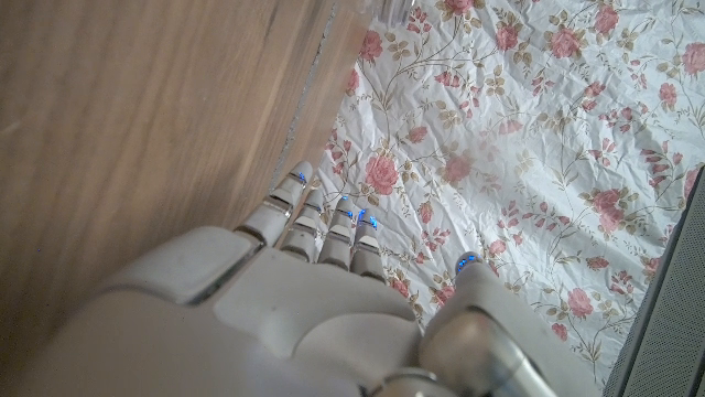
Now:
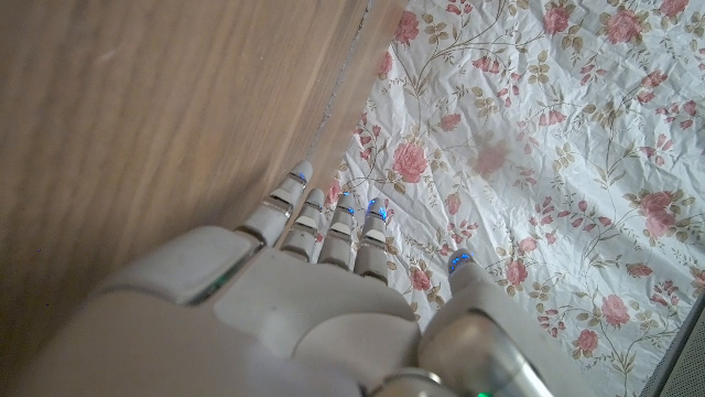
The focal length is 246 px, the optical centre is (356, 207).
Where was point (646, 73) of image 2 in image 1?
[587, 84]
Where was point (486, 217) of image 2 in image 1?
[457, 224]
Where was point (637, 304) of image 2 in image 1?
[598, 295]
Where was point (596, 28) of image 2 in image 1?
[542, 44]
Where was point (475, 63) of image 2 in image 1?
[437, 78]
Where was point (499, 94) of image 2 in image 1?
[461, 106]
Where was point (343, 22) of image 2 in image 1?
[297, 51]
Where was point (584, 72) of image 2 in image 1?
[535, 84]
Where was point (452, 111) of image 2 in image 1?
[418, 124]
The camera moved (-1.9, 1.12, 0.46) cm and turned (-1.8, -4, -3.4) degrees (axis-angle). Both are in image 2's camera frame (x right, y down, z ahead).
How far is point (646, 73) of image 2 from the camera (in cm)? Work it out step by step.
Match in image 1: (587, 84)
Lens distortion: small, but non-square pixels can throw off triangulation
Depth ≈ 48.1 cm
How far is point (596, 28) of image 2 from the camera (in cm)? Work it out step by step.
Match in image 1: (542, 44)
Lens distortion: small, but non-square pixels can throw off triangulation
Depth ≈ 48.3 cm
